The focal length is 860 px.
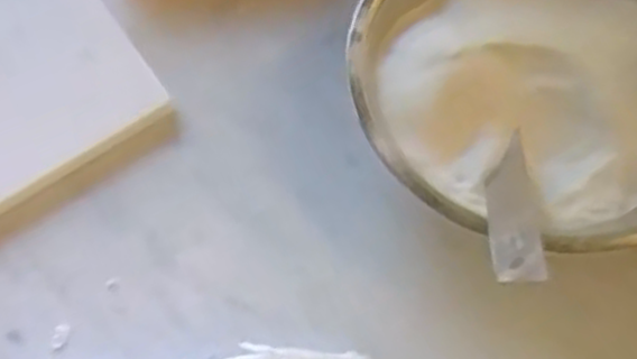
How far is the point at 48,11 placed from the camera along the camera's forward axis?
39.0cm

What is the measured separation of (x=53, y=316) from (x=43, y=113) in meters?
0.092

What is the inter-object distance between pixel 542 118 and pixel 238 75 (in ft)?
0.429

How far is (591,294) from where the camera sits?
0.365 metres

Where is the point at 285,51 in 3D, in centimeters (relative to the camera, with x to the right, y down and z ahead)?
(-1.5, -5.9, 39.5)

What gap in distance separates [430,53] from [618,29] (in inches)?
3.25

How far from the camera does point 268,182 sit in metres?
0.367

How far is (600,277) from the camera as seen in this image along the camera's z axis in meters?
0.367

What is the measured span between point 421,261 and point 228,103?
10.7 centimetres

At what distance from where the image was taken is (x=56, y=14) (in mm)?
390

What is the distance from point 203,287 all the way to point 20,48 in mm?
142

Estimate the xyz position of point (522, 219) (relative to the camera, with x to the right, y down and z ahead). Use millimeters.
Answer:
(76, 15, 339)

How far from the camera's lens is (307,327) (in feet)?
1.142

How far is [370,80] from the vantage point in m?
0.353

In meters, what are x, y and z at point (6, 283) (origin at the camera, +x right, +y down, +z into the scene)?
(-0.131, 0.044, 0.352)

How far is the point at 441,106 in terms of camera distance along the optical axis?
351 mm

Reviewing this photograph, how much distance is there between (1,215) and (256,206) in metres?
0.110

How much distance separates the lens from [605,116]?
0.360m
